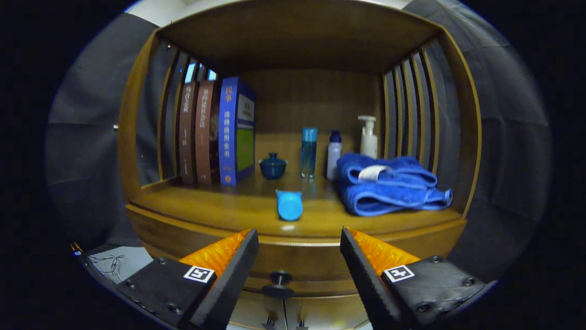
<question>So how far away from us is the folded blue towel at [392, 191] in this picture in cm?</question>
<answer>21 centimetres</answer>
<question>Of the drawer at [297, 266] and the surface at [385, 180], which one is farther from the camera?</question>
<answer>the surface at [385, 180]</answer>
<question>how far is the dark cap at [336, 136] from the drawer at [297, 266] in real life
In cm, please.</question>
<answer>34 centimetres</answer>
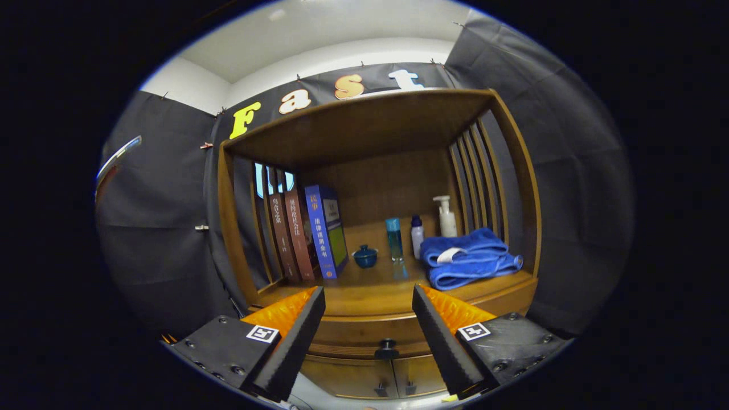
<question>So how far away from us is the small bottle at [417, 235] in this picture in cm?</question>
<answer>49 centimetres</answer>
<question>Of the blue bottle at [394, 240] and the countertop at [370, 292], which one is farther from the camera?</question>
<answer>the blue bottle</answer>
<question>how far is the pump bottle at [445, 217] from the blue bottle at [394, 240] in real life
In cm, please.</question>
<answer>16 centimetres</answer>
